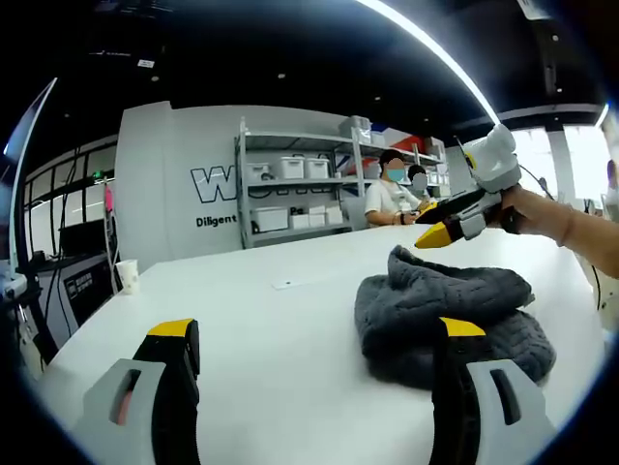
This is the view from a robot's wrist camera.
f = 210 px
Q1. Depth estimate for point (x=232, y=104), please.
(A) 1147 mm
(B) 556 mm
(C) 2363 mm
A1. C

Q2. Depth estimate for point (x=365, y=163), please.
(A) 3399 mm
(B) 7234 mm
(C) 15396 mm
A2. A

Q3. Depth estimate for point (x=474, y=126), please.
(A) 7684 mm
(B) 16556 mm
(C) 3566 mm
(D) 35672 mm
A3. C

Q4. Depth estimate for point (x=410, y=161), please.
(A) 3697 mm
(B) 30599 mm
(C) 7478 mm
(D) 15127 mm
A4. A

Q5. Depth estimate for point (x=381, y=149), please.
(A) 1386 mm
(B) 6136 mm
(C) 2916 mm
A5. C

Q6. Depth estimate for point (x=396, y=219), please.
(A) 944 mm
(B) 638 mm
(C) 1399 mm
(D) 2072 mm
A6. C

